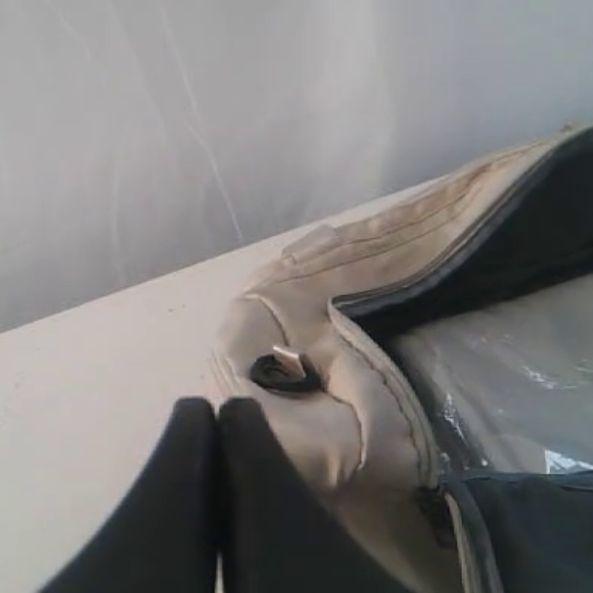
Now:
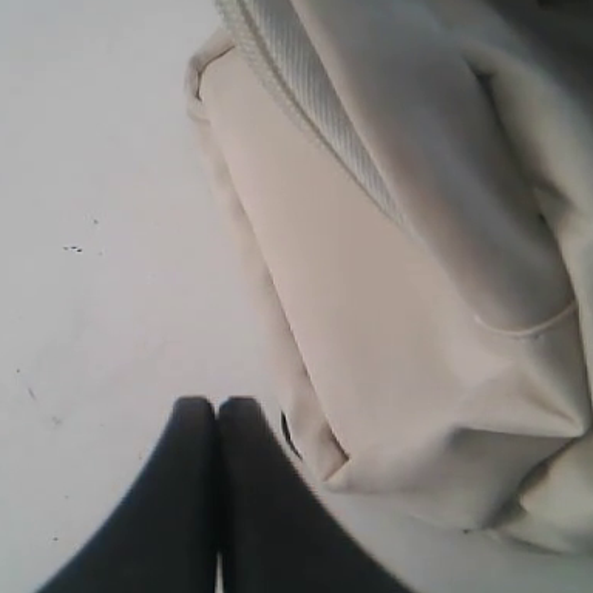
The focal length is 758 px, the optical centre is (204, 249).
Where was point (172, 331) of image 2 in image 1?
out of view
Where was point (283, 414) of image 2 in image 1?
out of view
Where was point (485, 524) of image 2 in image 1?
out of view
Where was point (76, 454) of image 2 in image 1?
out of view
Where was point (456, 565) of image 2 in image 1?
out of view
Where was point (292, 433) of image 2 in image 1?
out of view
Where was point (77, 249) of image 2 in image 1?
out of view
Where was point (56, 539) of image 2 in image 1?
out of view
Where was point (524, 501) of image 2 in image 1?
out of view
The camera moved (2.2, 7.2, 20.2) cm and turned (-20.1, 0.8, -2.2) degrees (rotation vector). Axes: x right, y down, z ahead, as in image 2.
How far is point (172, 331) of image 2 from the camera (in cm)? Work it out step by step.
Same point in image 1: out of view, so can't triangulate
Estimated depth ≈ 27.9 cm
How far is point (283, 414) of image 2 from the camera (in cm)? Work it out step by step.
Same point in image 1: out of view, so can't triangulate
Estimated depth ≈ 24.6 cm
